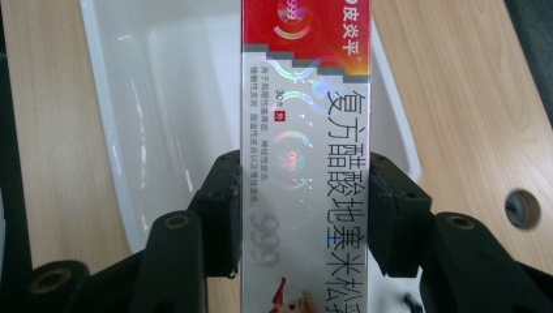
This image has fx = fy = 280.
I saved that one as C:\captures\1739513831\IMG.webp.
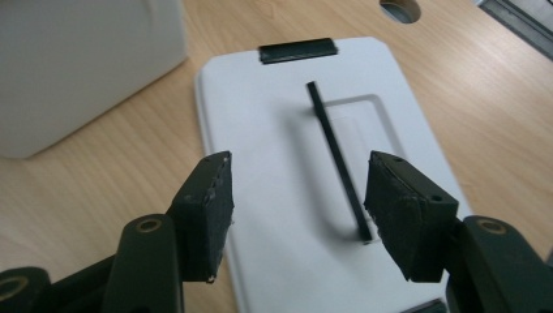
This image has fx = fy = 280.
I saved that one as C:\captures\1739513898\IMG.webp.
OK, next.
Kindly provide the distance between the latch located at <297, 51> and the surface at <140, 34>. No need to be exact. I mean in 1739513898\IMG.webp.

I'd say 0.12m.

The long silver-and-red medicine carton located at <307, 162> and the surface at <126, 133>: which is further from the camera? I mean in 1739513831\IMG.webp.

The surface at <126, 133> is the farther one.

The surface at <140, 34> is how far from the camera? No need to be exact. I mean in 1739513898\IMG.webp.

Maybe 0.19m.

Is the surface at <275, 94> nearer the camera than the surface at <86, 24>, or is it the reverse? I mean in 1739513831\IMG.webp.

The surface at <275, 94> is closer to the camera.

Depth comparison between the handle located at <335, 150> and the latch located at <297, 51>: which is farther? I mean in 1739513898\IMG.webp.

The more distant is the latch.

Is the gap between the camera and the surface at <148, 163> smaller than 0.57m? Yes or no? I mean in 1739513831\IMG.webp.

yes

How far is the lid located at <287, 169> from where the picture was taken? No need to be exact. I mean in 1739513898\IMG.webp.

Approximately 0.20m.

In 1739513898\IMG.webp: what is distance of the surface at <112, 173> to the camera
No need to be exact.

Around 0.21m.

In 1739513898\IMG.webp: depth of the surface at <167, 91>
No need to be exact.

That's 0.24m.

